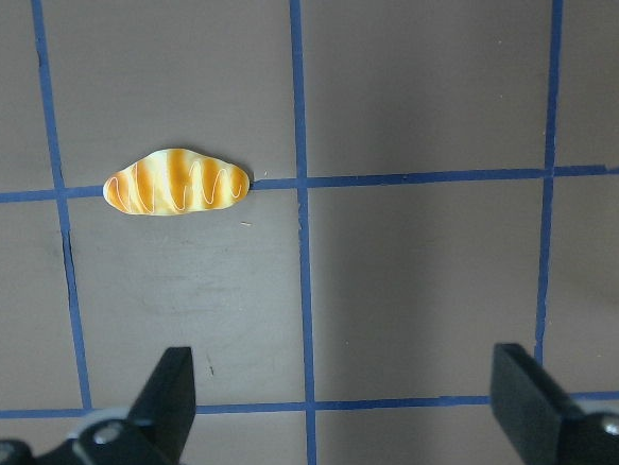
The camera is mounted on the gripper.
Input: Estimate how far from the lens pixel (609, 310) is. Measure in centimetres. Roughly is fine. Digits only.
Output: 51
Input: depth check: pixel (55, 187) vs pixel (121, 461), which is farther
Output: pixel (55, 187)
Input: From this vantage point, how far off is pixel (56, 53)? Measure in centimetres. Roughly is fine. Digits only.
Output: 47
